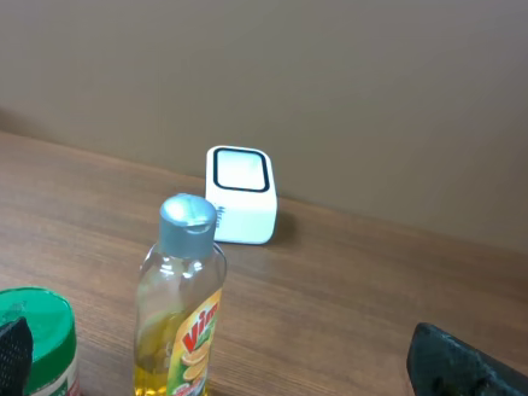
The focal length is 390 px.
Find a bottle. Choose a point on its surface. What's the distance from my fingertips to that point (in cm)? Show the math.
Where the fingertips would meet: pixel (219, 342), depth ≈ 9.5 cm
Bottle: pixel (185, 263), depth ≈ 21.0 cm
Ahead = object depth - fingertip depth = 21.0 - 9.5 = 11.5 cm
Right of the fingertips ≈ -1.9 cm
Down from the fingertips ≈ 0.0 cm
Distance = sqrt(ahead^2 + right^2 + down^2) = sqrt(11.5^2 + (-1.9)^2 + 0.0^2) = 11.7 cm
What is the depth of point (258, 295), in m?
0.408
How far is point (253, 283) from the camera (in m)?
0.426
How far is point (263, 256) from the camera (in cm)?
47.6
